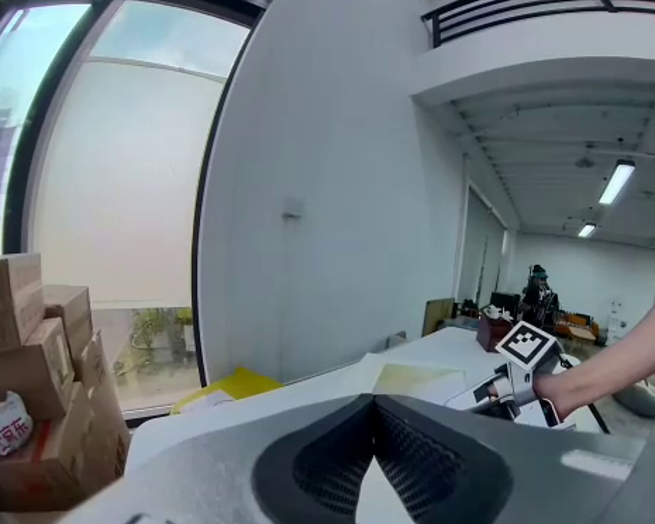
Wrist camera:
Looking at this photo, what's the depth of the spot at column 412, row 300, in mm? About 1631 millimetres.
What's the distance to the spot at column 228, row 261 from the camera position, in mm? About 853 millimetres.
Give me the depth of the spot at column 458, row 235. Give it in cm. About 209.5 centimetres.
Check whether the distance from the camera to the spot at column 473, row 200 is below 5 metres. Yep.
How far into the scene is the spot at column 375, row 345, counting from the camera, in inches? About 55.3 inches.
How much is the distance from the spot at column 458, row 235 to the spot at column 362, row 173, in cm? About 153.1 centimetres.
